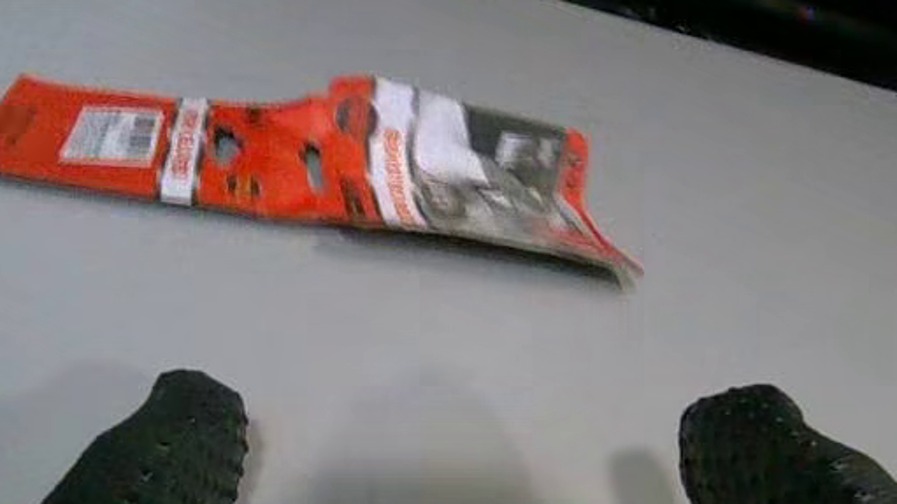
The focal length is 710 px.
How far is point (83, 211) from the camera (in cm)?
14.3
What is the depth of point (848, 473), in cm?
7.0
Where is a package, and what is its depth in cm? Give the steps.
Position in the image: (371, 155)
Edge pixels: (4, 97), (583, 190)
Apparent size = sqrt((583 - 4)^2 + (190 - 97)^2) = 586 px
True size: about 13.9 cm
Depth = focal length * true size / apparent size = 710 * 13.9 / 586 = 16.8 cm
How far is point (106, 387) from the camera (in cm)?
11.4
